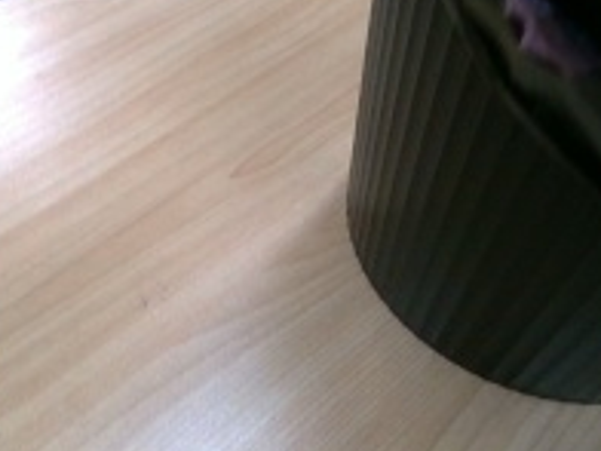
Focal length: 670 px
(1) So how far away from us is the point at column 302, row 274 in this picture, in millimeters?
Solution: 314 mm
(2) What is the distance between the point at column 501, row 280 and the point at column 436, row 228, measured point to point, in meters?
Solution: 0.029 m
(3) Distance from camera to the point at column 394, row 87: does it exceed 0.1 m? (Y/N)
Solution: Y
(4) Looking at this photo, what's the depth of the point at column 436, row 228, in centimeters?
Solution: 24.6 cm
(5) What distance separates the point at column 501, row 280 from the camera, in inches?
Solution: 9.4 in
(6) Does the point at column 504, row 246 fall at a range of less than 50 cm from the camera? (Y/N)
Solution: Y
